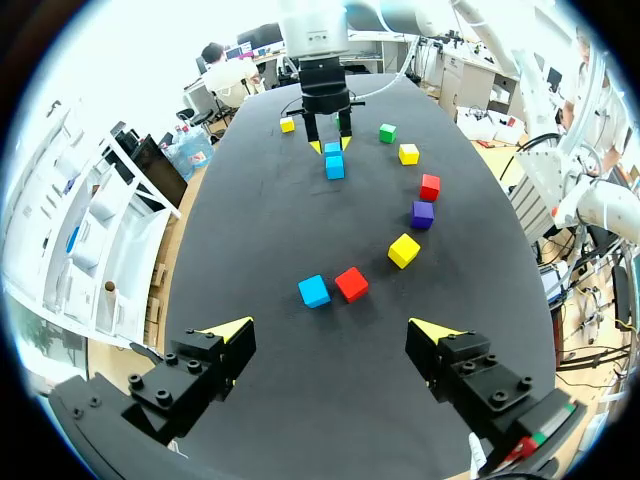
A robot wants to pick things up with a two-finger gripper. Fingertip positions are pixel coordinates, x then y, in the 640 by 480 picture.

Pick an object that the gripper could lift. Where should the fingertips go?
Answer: [[392, 162], [425, 161]]

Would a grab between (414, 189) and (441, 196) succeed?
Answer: Yes

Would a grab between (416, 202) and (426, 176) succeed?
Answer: Yes

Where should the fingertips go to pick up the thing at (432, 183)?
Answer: [[414, 187], [442, 194]]

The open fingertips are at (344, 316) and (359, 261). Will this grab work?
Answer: Yes

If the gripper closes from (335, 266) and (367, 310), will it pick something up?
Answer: Yes

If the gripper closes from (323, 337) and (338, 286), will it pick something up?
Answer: No

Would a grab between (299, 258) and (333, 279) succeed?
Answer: No

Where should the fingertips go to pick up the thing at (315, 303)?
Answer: [[306, 318], [323, 270]]

